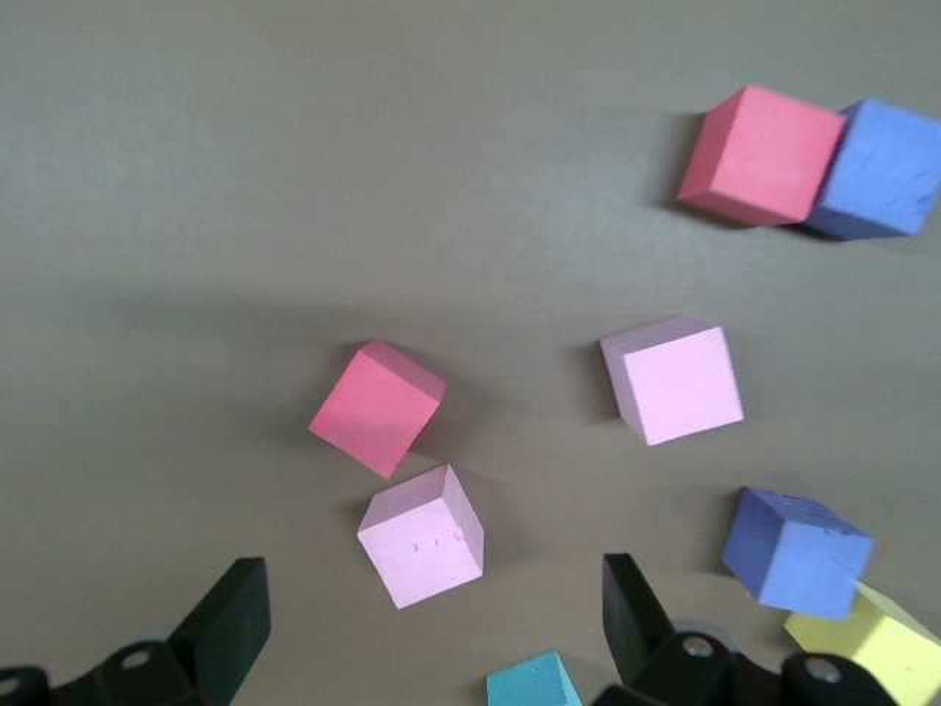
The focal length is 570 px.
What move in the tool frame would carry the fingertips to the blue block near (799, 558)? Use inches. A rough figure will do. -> 9 in right; 4 in down; 7 in forward
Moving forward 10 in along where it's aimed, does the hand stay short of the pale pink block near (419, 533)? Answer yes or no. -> no
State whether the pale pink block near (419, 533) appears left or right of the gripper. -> left
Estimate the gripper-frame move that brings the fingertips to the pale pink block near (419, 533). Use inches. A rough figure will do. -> 1 in left; 3 in down; 7 in forward
